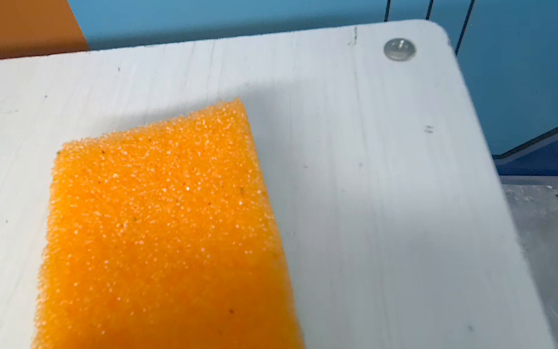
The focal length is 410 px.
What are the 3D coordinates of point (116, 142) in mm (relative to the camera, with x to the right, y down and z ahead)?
(-58, -11, 137)

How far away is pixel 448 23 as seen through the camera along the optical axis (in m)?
0.423

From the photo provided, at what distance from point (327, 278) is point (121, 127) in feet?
0.340

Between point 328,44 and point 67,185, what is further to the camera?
point 328,44

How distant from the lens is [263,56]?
0.186 meters

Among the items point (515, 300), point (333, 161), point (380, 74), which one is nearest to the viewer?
point (515, 300)

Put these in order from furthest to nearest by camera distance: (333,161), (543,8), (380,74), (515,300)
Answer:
1. (543,8)
2. (380,74)
3. (333,161)
4. (515,300)

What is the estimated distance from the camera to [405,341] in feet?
0.374

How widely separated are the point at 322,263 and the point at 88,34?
0.418m

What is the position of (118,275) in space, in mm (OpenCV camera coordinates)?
(-44, 26, 106)

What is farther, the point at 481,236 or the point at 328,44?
the point at 328,44

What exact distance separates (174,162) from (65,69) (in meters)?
0.106

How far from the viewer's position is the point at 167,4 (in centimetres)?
40.5

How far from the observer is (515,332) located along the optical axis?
0.377ft

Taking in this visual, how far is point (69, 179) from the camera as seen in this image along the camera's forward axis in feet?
0.415

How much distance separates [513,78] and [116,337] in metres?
0.488

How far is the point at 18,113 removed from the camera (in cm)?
17.7

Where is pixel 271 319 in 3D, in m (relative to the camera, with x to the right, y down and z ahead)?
(-0.003, 0.034, 0.102)

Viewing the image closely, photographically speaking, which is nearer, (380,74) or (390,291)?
(390,291)

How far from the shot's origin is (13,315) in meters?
0.122

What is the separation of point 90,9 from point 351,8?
0.267 m

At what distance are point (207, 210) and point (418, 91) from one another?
9.5 centimetres

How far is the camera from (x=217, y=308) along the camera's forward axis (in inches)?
4.03
